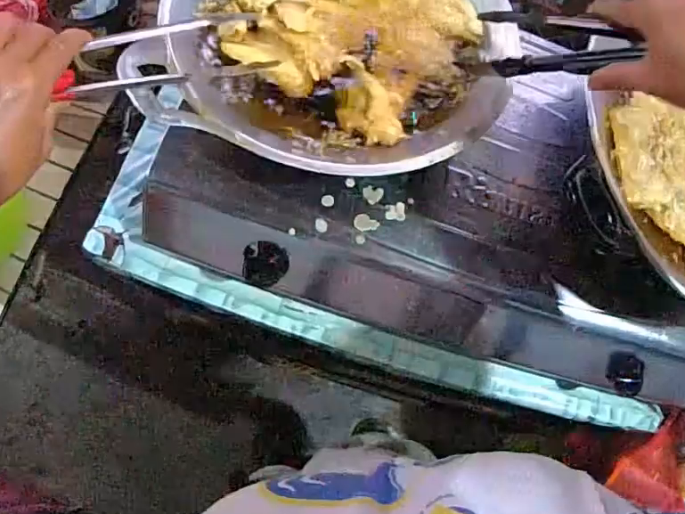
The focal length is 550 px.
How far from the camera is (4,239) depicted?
790 millimetres

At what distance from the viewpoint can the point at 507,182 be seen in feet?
1.83

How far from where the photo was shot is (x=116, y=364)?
3.953 ft

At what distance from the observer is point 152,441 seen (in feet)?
3.88

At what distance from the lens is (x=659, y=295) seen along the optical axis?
531 mm

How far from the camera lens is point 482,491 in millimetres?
261

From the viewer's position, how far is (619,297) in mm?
541

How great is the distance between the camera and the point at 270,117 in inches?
17.73

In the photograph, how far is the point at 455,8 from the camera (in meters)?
0.49
